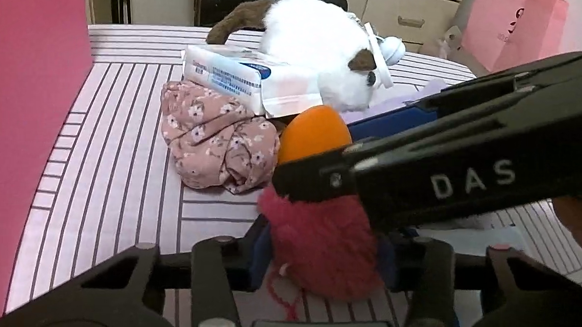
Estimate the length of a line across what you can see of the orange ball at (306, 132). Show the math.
Actual span ≈ 3.2 cm
Opposite edges: (280, 140), (344, 122)
Apparent span = √((344 − 280)² + (140 − 122)²) = 66 px
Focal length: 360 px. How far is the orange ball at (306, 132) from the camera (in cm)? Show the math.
Depth = focal length × actual span ÷ apparent span = 360 × 3.2 ÷ 66 = 17.5 cm
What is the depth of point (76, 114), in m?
0.190
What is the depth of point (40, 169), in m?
0.151
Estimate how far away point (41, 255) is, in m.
0.123
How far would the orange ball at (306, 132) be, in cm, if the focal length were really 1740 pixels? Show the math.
Depth = focal length × actual span ÷ apparent span = 1740 × 3.2 ÷ 66 = 84.4 cm
